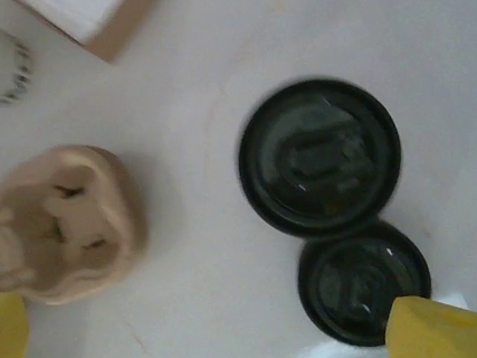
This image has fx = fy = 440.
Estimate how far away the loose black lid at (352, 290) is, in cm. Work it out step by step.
Real size ≈ 8.7 cm
Opposite edges: (303, 306), (426, 267)
Apparent size = √((426 − 303)² + (306 − 267)²) = 129 px
Depth = focal length × real size / apparent size = 440 × 8.7 / 129 = 29.7 cm
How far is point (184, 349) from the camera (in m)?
0.368
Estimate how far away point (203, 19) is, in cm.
37.2
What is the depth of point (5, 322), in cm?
8.5
